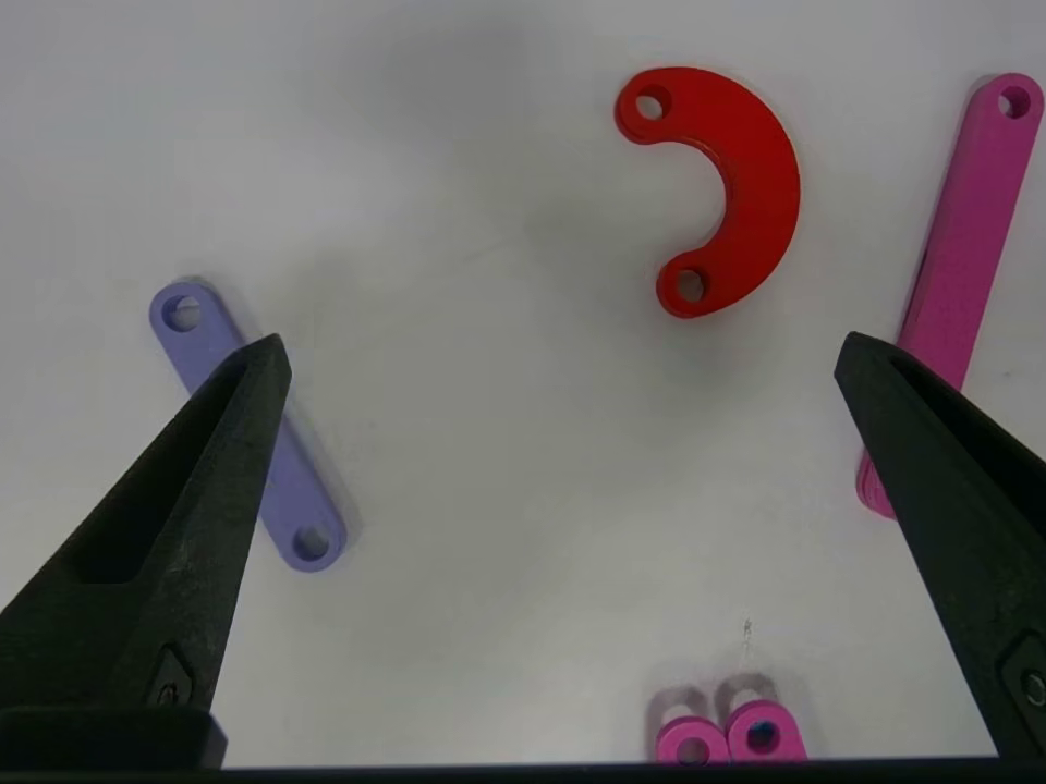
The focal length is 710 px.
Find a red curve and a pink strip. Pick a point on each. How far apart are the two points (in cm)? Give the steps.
Red curve: at (765, 190), depth ≈ 19.6 cm
Pink strip: at (959, 272), depth ≈ 19.4 cm
Offset across the image ≈ 5.9 cm
Depth offset = 19.6 - 19.4 = 0.2 cm
Straight-line distance = sqrt(offset across the image^2 + depth offset^2) = sqrt(5.9^2 + 0.2^2) = 5.9 cm
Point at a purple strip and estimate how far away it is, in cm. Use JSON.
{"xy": [300, 488], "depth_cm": 19.2}
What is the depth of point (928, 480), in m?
0.094
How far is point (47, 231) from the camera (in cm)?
19.6
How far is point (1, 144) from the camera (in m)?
0.196
